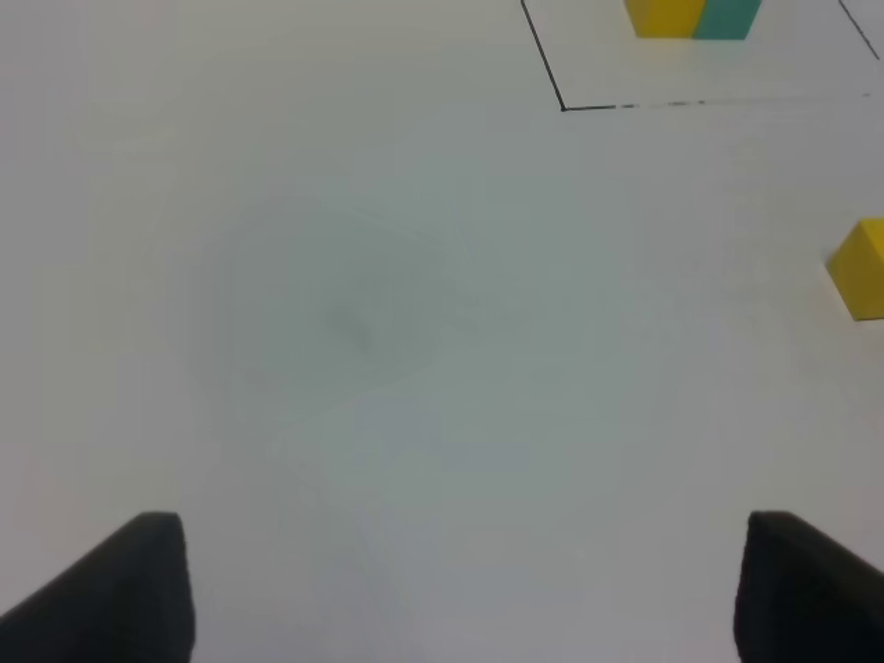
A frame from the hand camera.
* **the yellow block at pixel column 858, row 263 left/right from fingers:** right: 0.208 m
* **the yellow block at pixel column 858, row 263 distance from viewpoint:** 0.434 m
